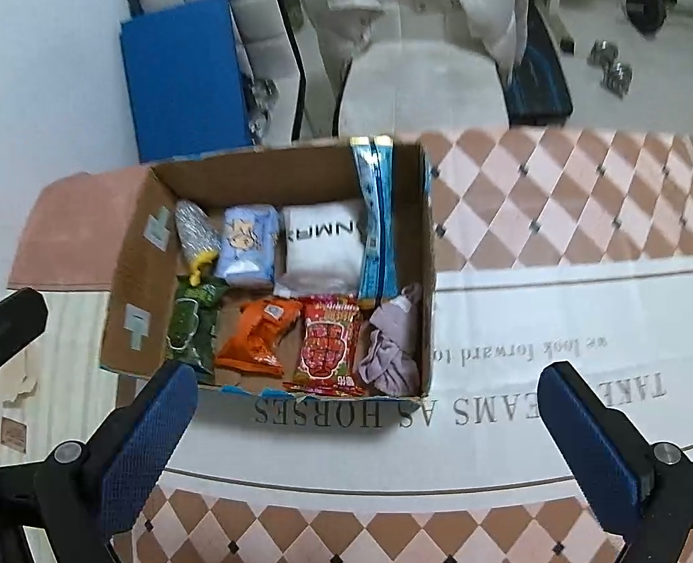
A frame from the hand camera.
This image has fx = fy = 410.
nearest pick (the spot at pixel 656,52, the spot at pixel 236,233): The spot at pixel 236,233.
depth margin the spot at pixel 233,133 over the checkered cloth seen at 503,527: 56.6 cm.
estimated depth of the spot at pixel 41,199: 63.2 cm.
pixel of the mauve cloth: 393,350
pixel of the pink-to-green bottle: No pink-to-green bottle visible.
